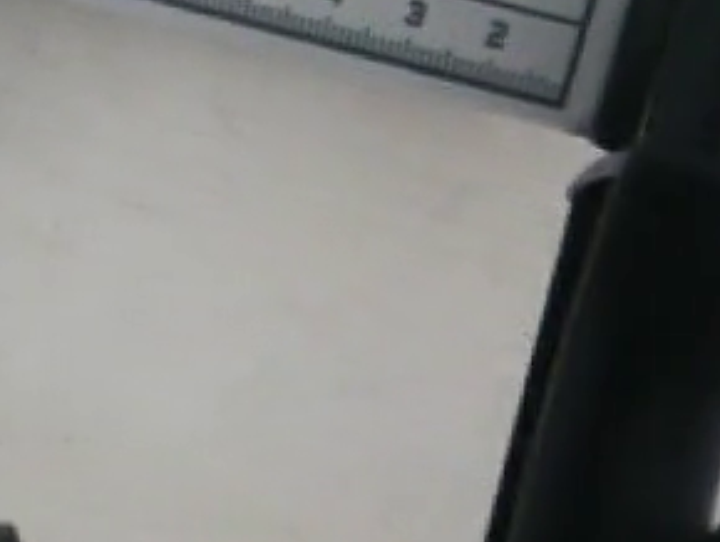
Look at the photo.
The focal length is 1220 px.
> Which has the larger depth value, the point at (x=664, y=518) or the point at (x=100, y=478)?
The point at (x=100, y=478).
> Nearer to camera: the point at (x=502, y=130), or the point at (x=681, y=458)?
The point at (x=681, y=458).
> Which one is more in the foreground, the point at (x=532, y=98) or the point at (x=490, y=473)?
The point at (x=532, y=98).
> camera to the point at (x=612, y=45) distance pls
5.7 inches.
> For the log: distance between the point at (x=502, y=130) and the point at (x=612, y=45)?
1.6 inches.
